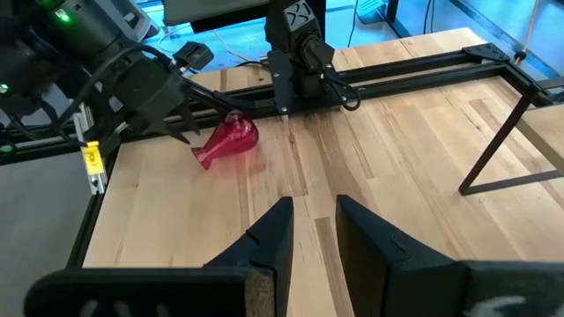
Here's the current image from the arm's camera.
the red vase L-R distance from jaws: Left: 9.5 cm
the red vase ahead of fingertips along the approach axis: 32.9 cm
